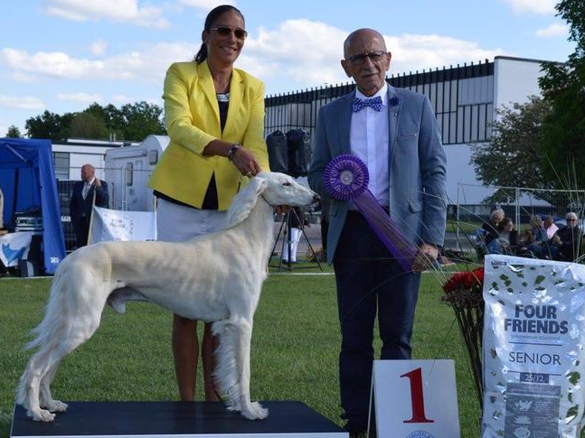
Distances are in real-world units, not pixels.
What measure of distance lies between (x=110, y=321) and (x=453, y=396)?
5469 millimetres

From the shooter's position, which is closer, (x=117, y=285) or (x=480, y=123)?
(x=117, y=285)

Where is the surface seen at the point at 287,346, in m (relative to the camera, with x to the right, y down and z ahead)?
(-0.04, 1.05, 7.75)

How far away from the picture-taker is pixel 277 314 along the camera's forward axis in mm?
10106

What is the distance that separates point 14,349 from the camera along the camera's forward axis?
7389mm

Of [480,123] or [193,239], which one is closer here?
[193,239]

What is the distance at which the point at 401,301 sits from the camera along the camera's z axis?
454 centimetres

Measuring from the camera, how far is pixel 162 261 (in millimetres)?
4018

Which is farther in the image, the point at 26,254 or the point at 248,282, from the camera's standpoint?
the point at 26,254

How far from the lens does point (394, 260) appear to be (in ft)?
15.0

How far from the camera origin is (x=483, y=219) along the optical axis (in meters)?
4.03

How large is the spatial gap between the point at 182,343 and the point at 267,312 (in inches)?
219

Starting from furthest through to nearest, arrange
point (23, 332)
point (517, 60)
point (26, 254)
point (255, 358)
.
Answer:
point (517, 60) > point (26, 254) > point (23, 332) > point (255, 358)

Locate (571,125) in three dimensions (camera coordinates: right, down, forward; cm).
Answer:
(983, -331, 3314)

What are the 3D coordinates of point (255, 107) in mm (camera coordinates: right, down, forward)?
(-183, -549, 4700)

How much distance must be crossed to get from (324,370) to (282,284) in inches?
307

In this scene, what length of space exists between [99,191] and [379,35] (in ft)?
38.5

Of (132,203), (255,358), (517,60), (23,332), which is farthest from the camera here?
(517,60)

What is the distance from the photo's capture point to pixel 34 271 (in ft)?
50.5

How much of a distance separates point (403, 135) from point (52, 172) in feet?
39.5

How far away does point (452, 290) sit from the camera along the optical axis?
403cm

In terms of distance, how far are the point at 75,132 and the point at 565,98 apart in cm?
4494

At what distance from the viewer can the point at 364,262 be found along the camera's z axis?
4641 millimetres
